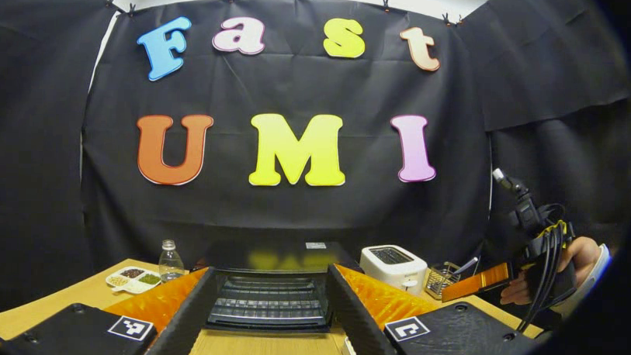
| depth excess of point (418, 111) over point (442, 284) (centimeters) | 36 |
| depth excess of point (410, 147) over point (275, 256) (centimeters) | 42 |
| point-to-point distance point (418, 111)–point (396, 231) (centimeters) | 53 |
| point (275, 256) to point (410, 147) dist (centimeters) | 68 |
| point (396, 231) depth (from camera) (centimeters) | 88 |
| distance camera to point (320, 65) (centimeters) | 88 |
